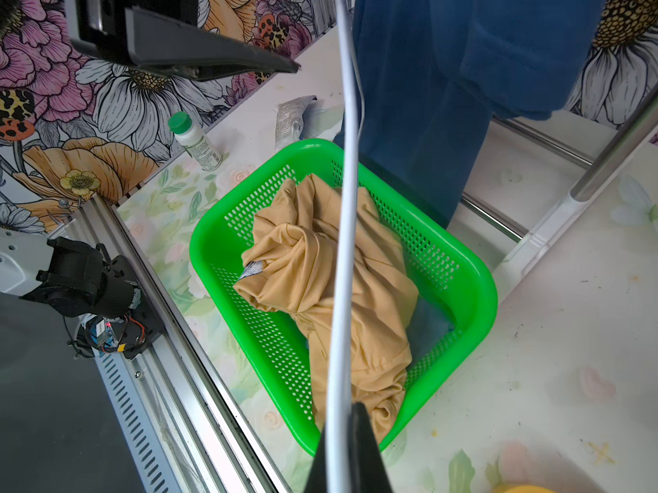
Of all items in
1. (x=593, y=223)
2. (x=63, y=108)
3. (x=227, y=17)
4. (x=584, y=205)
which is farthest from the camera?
(x=227, y=17)

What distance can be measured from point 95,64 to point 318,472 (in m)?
0.75

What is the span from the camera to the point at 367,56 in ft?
1.34

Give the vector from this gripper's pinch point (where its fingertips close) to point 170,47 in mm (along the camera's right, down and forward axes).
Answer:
(-88, -151, 60)

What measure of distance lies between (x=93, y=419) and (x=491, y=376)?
0.58 m

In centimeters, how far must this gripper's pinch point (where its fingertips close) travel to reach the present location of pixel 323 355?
22.9

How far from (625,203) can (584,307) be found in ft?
0.56

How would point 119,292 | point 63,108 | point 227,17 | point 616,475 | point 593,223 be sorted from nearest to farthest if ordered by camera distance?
point 616,475 → point 593,223 → point 119,292 → point 63,108 → point 227,17

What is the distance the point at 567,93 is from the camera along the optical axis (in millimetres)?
145

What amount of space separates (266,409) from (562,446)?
0.36 m

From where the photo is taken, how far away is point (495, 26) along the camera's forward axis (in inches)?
5.62

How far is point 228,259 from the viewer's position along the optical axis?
1.458 ft

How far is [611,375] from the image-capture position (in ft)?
0.99

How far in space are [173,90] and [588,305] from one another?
0.86m

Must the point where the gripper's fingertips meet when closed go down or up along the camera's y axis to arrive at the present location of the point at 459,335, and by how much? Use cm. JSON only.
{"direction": "down", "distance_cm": 3.5}

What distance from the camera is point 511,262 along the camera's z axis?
343 millimetres

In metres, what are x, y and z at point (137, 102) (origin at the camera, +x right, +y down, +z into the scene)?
(-0.407, -0.285, 0.629)

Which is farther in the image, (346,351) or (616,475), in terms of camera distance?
(616,475)

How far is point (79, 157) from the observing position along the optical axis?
61.7cm

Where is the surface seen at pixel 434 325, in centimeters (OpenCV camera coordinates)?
(13.0, 9.0, 32.5)

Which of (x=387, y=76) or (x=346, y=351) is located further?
(x=387, y=76)

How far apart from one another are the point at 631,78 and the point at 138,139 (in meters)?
0.93

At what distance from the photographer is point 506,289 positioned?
0.33m

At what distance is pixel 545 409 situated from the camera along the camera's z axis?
0.998 ft

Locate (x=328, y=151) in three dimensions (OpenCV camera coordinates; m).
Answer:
(0.001, -0.137, 0.437)

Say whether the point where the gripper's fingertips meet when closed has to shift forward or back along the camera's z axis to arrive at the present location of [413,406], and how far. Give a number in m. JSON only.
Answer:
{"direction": "forward", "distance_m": 0.163}

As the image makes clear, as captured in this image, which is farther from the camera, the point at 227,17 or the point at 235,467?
the point at 227,17
